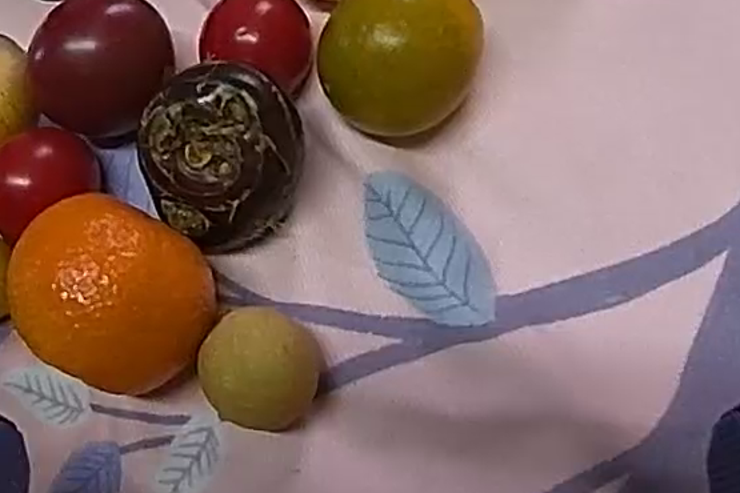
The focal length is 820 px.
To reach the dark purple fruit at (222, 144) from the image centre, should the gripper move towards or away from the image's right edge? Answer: away from
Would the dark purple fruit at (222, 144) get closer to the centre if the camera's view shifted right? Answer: no
